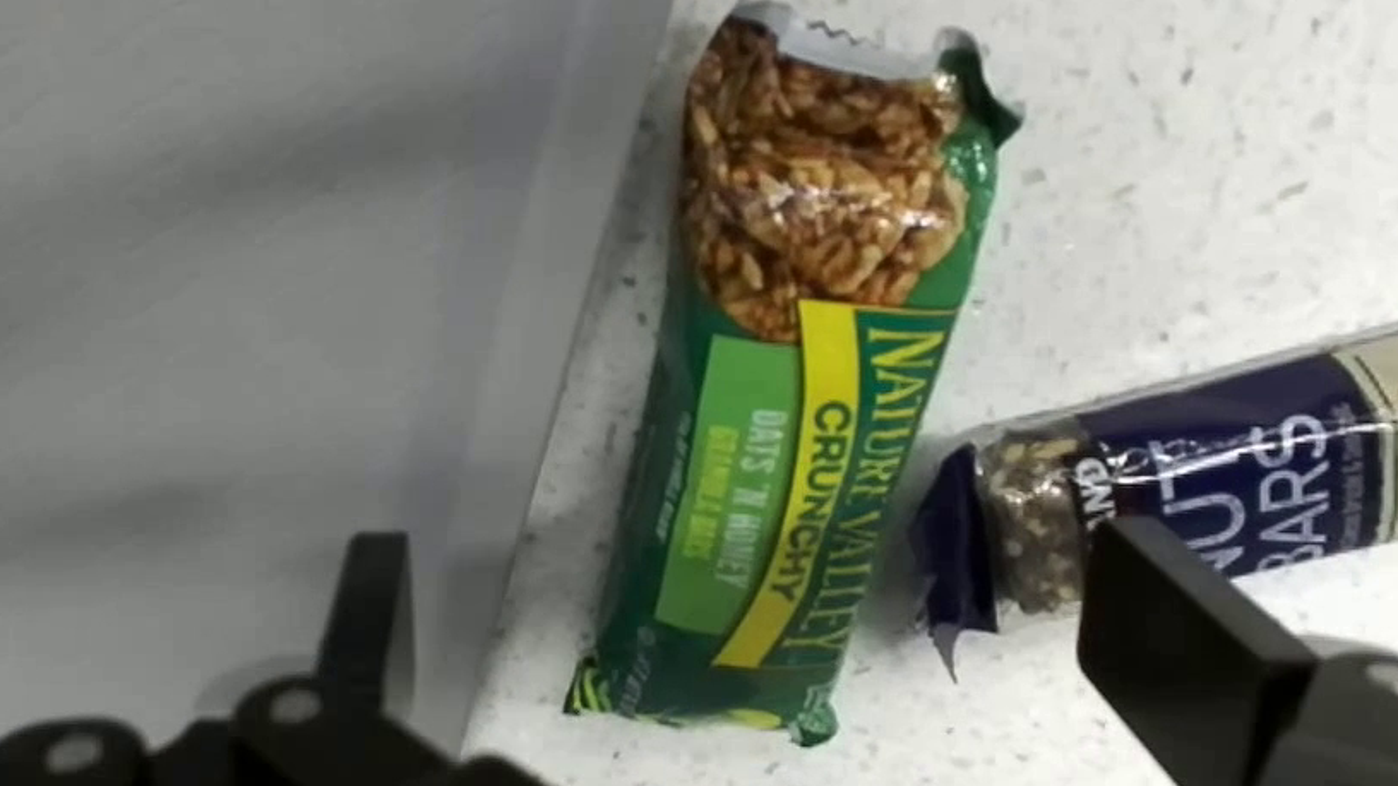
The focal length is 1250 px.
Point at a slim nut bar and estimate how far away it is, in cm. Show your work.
Pixel: (1273, 449)
Opposite edges: (1235, 365), (1288, 565)
Apparent size = √((1288 − 1235)² + (565 − 365)²) = 207 px
True size ≈ 3.3 cm
Depth = focal length × true size ÷ apparent size = 1250 × 3.3 ÷ 207 = 19.9 cm
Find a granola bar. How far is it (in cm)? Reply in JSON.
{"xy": [804, 396], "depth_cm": 17.9}
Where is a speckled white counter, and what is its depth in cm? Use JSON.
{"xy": [1222, 38], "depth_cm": 17.8}
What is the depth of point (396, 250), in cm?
19.4
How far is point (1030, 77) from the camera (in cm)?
18.1
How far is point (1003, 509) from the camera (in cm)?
20.2
